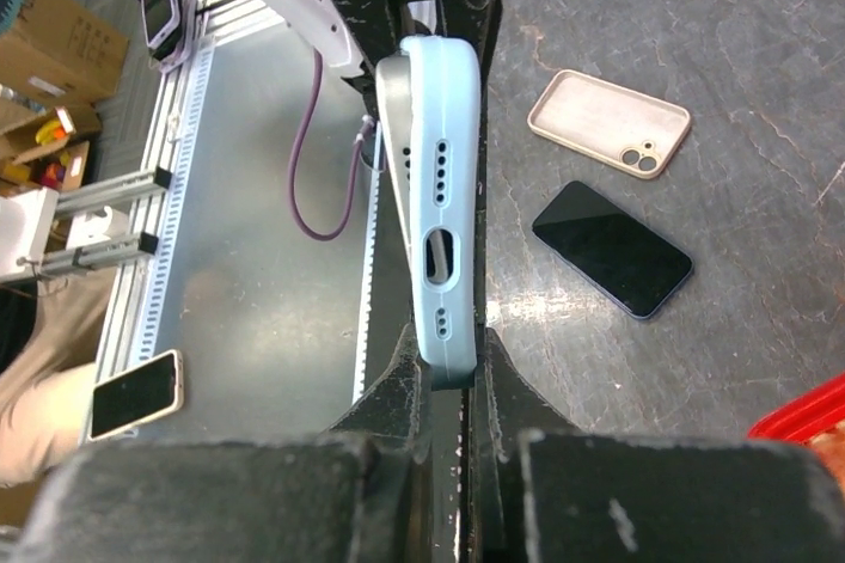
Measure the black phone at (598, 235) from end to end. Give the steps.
Actual size ~ 14.5 cm
Edges: (553, 199), (671, 295)
Size in the image = sqrt((671 - 553)**2 + (295 - 199)**2) = 152 px
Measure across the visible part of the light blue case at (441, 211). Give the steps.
Actual size ~ 1.2 cm
Edges: (410, 212), (473, 211)
Size in the image = sqrt((473 - 410)**2 + (212 - 211)**2) = 63 px
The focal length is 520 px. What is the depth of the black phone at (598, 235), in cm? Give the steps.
Distance from the camera = focal length * actual size / size in the image = 520 * 14.5 / 152 = 49.6 cm
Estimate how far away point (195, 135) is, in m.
0.803
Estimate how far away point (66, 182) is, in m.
2.386
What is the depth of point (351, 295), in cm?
58.7
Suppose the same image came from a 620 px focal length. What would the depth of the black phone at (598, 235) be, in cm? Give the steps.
Distance from the camera = focal length * actual size / size in the image = 620 * 14.5 / 152 = 59.1 cm
